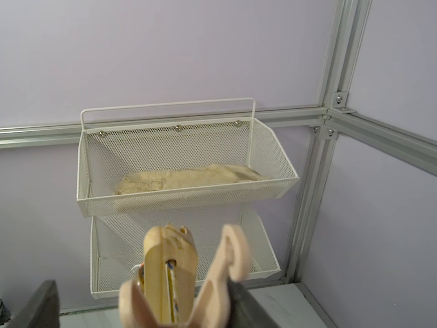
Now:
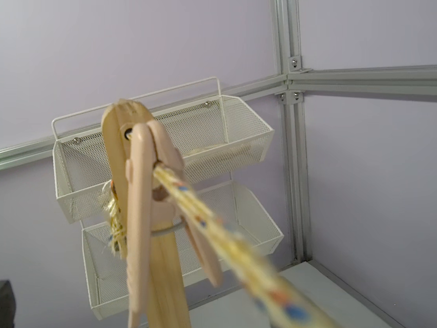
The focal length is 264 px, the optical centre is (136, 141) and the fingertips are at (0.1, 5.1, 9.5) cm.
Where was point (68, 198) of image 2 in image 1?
[87, 201]
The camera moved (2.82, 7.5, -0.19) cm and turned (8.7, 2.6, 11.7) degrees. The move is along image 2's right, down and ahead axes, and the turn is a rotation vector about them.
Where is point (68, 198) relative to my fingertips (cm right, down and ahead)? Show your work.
In image 1: (87, 201)
Lens distortion: small
Without the rotation = (87, 201) rotated by (-8.7, -2.6, -11.7) degrees = (90, 256)
Parallax in y = 256 - 198 = 58 px
Pixels from centre = 256 - 141 = 115 px
Depth = (focal length * move down - pixels from centre * move ahead) / parallax = (264 * 7.5 - 115 * (-0.19)) / 58 = (1980 - (-21.85)) / 58 = 2001.85 / 58 = 34.5 cm
Right of the camera ≈ -9.0 cm
Down from the camera ≈ 6.9 cm
From the fingertips = (right, down, depth) - fingertips = (-9.0, 6.9, 34.5) - (0.1, 5.1, 9.5) = (-9.1, 1.8, 25.0) cm
Between the fingers? no
